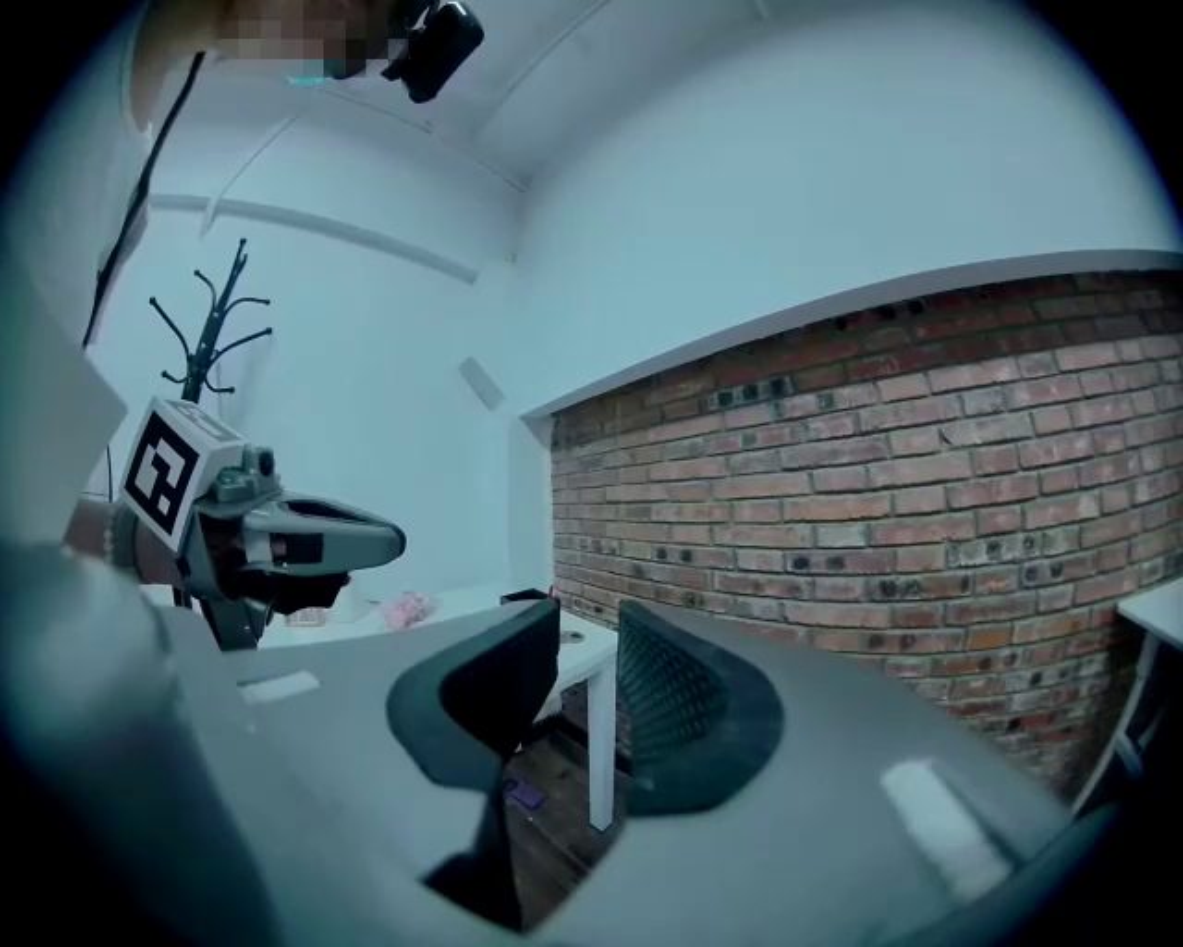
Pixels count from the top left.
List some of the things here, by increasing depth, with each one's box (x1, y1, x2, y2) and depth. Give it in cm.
1. white table: [261, 594, 617, 830], 50.2 cm
2. pink crumpled cloth: [381, 592, 436, 631], 56.4 cm

